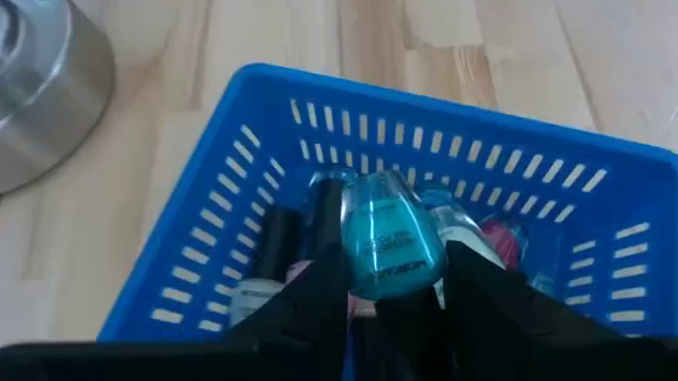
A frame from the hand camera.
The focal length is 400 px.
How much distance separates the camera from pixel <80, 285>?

~18.4 centimeters

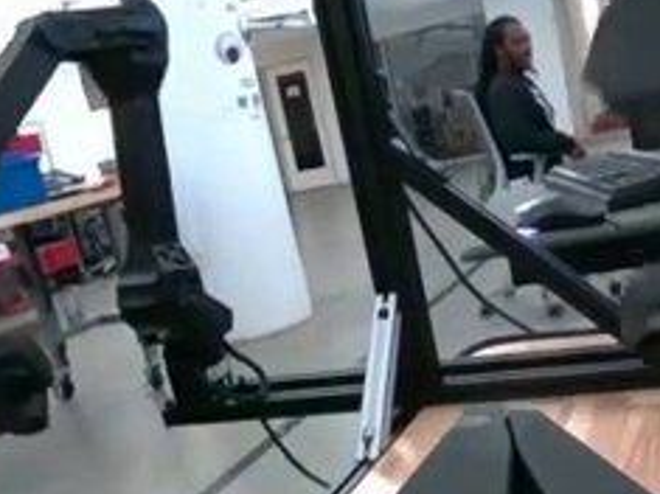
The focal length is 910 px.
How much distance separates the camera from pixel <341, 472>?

~70.0 centimeters

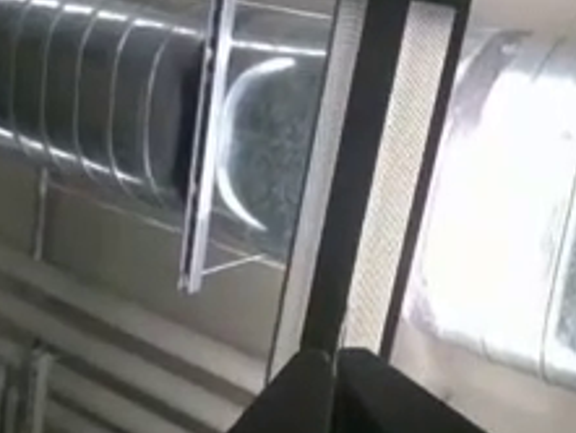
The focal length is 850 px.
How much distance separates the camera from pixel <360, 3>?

~122.9 centimeters

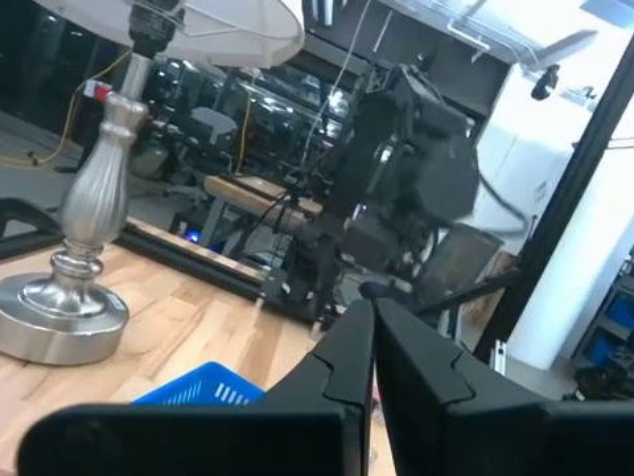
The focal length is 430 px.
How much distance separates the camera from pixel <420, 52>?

~418.8 centimeters

